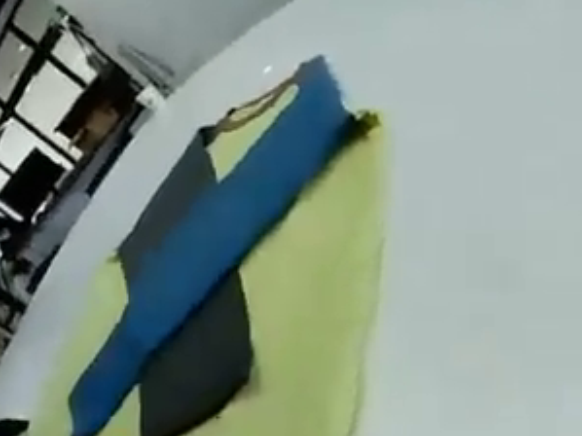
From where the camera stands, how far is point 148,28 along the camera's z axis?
8.569ft

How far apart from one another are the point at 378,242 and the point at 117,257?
35.6cm

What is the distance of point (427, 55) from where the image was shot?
307 millimetres

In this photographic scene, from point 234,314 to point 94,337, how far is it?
0.212 metres

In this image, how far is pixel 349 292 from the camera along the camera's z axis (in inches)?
7.18

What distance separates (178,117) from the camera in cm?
88.5

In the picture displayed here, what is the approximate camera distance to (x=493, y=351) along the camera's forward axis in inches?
4.82

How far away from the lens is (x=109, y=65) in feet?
8.511

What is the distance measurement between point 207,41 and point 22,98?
2.644m

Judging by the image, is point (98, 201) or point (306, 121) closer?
point (306, 121)

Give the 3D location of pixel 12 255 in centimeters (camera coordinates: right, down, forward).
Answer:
(-238.8, 21.4, 297.8)

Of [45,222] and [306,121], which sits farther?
[45,222]

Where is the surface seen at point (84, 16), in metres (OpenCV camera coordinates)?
(-1.398, -1.567, 2.489)

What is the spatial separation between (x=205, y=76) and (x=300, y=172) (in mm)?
898

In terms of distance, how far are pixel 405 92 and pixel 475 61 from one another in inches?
2.30

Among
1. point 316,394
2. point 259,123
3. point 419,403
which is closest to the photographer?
point 419,403

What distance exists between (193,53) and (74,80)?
1794 mm

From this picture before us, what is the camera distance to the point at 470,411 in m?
0.112

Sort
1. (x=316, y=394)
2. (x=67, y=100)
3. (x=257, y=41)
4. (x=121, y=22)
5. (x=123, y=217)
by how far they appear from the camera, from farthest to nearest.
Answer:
(x=67, y=100) → (x=121, y=22) → (x=257, y=41) → (x=123, y=217) → (x=316, y=394)

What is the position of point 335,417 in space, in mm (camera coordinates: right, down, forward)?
(18, 73, 139)

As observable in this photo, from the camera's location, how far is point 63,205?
8.060 ft

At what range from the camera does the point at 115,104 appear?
2.788m
